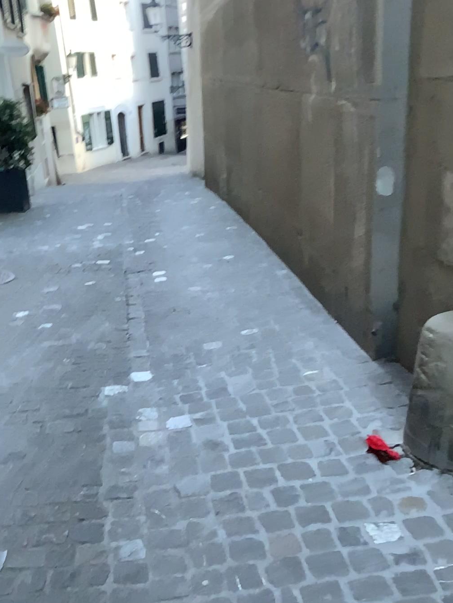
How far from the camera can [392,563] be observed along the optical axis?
6.21ft

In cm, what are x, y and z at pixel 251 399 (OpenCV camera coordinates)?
(10, 40, 295)

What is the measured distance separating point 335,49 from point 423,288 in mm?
1361

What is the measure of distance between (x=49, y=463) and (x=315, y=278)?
236 centimetres

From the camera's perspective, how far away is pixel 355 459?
7.96 feet

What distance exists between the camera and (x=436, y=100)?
2.70 m

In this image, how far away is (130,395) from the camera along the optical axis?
3068 millimetres

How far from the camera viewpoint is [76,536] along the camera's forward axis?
2072mm

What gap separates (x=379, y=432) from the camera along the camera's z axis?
2.58 metres

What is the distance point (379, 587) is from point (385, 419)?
95 centimetres

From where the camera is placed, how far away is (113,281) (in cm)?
491

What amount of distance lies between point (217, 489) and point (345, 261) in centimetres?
163

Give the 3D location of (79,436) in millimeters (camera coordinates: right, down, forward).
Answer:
(-561, 516, 2711)

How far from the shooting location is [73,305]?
4444 mm

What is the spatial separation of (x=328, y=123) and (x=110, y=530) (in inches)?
102

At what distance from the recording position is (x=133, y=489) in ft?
7.66

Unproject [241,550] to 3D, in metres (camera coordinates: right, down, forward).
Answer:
(0.04, 0.69, 1.99)
